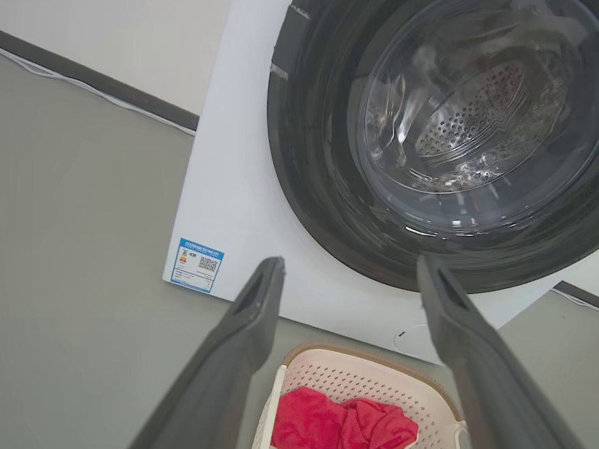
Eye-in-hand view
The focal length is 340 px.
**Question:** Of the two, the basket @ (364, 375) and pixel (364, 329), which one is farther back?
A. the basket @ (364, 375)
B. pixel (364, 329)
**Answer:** B

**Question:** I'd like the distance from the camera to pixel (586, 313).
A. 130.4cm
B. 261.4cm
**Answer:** A

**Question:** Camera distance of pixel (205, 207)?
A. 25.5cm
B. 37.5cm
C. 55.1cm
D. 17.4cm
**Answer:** C

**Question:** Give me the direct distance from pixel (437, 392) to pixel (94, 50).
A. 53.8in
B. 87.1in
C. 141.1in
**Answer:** A

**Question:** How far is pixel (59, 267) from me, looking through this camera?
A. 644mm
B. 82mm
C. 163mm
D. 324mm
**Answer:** A

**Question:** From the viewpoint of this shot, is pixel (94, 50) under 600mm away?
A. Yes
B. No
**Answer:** B

